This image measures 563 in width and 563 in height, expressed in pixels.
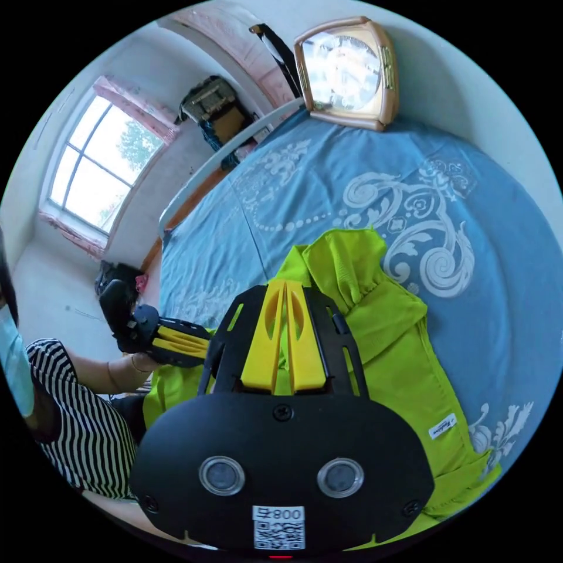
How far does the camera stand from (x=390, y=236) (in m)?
0.206

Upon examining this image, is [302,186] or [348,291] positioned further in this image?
[302,186]

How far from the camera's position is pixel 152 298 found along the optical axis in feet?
7.207

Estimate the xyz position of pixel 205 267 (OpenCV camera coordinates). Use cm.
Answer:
(-21.5, -5.2, 41.8)

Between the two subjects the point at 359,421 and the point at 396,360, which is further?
the point at 396,360

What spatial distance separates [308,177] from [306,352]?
15.48 inches

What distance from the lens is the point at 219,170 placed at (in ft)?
6.849

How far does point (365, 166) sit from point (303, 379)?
39.7cm

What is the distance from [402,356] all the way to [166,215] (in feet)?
3.100

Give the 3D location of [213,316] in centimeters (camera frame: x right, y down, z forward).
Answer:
(-15.4, 6.7, 33.6)

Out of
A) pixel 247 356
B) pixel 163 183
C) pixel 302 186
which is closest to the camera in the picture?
pixel 247 356

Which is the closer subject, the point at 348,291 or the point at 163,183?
the point at 348,291

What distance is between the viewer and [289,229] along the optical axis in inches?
12.22

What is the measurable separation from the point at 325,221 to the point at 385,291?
0.555 feet

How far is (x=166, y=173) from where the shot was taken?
183.0 cm

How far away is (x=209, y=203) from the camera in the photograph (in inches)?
22.38

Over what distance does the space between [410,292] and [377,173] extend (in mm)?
246

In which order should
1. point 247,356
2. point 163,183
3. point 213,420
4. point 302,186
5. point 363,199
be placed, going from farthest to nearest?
point 163,183 → point 302,186 → point 363,199 → point 247,356 → point 213,420

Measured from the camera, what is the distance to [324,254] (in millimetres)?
187

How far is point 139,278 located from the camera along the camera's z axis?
2551 mm

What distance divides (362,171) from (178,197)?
0.751 meters

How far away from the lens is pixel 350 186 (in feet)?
0.892

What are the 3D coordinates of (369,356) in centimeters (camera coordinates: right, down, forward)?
(9.7, 8.1, 16.4)
